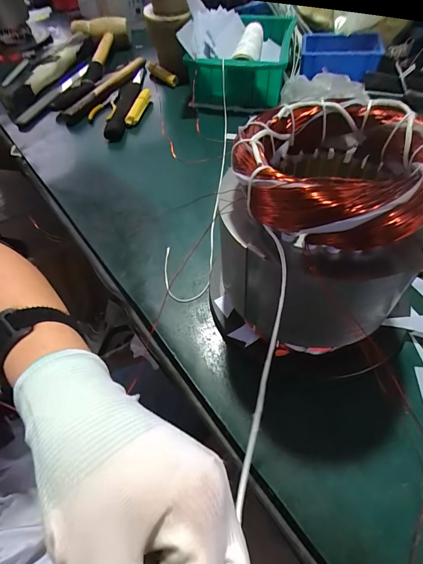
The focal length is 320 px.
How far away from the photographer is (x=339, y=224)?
0.546 ft

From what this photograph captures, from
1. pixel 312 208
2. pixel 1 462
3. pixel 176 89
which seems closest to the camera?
pixel 312 208

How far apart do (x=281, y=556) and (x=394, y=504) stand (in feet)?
0.73

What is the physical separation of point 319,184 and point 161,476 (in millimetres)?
158

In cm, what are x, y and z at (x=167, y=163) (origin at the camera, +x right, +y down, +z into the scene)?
(-6.8, -18.2, 48.8)

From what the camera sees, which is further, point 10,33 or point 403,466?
point 10,33

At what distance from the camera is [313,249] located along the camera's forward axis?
0.644 ft

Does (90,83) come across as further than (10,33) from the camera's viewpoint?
No

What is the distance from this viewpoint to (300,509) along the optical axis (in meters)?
0.23

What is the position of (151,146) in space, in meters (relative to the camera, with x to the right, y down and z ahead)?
(-0.102, -0.229, 0.536)

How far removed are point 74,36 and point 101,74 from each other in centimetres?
25.6

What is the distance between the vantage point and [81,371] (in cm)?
18.1

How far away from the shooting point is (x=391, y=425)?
256 mm

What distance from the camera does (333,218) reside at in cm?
16.3

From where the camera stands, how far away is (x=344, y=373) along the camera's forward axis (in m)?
0.28

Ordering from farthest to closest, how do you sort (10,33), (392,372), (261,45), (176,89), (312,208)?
(10,33)
(176,89)
(261,45)
(392,372)
(312,208)

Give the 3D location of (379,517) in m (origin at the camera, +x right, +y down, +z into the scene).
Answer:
(0.118, 0.165, 0.222)

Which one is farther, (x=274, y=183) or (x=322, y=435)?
(x=322, y=435)

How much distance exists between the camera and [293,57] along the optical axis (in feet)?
2.03

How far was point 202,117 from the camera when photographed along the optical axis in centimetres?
57.6

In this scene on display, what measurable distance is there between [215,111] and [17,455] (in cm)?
57.6

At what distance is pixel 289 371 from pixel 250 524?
0.24 m

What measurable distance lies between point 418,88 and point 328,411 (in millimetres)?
569
